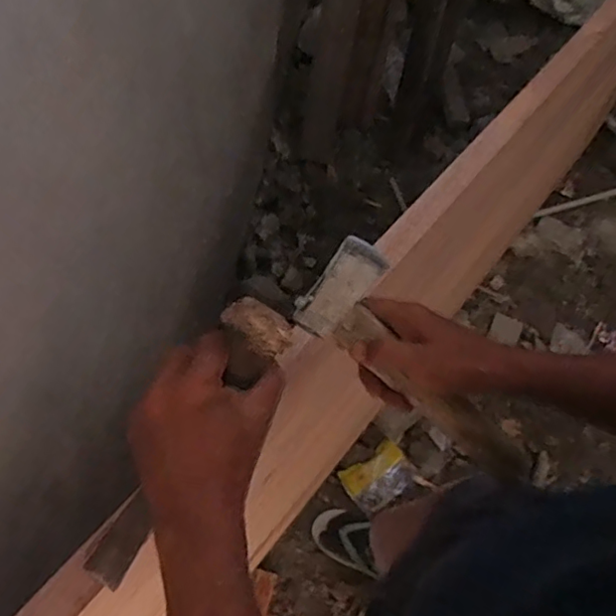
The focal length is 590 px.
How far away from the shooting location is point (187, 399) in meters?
0.363

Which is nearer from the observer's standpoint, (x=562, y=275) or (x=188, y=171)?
(x=188, y=171)

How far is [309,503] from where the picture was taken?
56.55 inches

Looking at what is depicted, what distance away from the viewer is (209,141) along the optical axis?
1.036 m

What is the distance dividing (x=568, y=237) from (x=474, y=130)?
568mm

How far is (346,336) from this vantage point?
51.2 cm

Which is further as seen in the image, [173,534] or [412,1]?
[412,1]

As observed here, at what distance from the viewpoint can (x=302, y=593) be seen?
1323 millimetres

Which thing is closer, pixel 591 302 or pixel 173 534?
pixel 173 534

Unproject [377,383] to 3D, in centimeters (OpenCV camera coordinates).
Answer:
(6.3, 6.8, 53.6)

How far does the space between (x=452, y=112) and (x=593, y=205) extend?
62.6 centimetres

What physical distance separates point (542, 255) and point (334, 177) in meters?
0.734

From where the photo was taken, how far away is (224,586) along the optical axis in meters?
0.360

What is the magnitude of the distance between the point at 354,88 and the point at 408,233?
4.084ft

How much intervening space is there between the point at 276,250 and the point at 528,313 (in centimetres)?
80.6

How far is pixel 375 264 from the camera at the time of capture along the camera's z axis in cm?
50.7

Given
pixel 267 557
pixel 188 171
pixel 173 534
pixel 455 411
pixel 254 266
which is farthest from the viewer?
pixel 254 266

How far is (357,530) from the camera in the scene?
4.494 ft

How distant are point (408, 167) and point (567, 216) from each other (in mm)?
590

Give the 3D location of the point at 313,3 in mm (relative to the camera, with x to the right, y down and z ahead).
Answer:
(16, -877, 1700)

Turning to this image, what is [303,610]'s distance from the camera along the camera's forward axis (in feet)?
4.290

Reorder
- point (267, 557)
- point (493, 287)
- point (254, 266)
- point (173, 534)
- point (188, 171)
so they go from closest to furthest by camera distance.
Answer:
point (173, 534) < point (188, 171) < point (267, 557) < point (254, 266) < point (493, 287)

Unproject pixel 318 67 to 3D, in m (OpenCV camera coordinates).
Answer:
(0.033, -0.773, 1.893)
